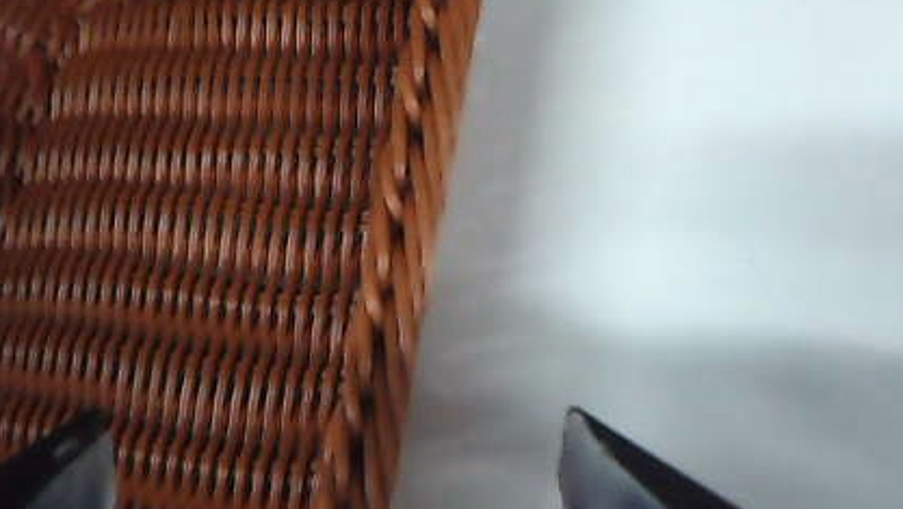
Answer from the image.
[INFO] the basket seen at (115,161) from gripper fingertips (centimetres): 18
